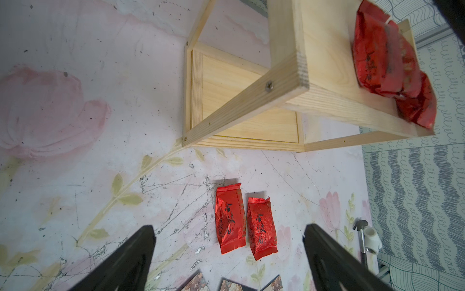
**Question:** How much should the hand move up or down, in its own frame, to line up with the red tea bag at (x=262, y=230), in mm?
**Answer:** 186 mm down

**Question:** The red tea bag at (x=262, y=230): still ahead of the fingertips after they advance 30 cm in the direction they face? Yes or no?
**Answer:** no

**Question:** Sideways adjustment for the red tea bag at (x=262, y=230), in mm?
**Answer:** 61 mm to the right

